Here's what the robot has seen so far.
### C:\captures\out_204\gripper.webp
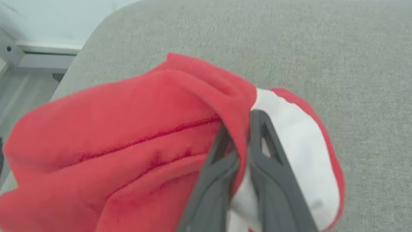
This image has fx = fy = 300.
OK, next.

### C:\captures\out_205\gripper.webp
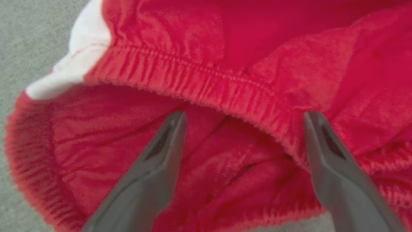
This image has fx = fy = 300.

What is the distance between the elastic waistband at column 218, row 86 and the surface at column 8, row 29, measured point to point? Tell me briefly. Close to 137 mm.
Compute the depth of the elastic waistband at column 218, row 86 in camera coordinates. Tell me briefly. Approximately 93 mm.
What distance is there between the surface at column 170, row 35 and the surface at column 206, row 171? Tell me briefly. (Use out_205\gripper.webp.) 51 mm
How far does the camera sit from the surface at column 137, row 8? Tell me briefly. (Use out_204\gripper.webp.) 363 mm.
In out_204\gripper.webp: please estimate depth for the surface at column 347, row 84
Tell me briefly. 225 mm or so.
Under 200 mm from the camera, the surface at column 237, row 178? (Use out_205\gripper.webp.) yes
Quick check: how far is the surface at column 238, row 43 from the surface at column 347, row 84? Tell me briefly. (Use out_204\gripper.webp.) Best guess: 107 mm.
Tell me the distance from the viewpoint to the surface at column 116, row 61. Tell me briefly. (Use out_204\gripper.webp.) The camera is 312 mm from the surface at column 116, row 61.
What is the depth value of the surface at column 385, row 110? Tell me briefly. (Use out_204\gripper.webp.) The depth is 207 mm.
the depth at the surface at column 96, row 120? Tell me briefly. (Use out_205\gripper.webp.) 108 mm, roughly.
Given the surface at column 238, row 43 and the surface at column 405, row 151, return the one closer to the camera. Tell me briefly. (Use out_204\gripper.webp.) The surface at column 405, row 151, it seems.
